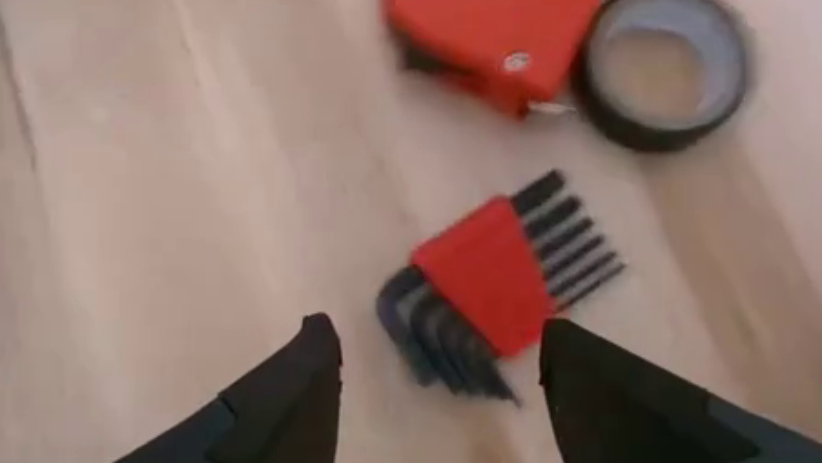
If the red tape measure at [496, 0] is pushed straight away from the dark tape roll at [660, 82], which way does the red tape measure at [496, 0] slide in the image, right or left?
Answer: Left
Does the right half of the photo contain more or less of the dark tape roll at [660, 82] than the left half?
Answer: More
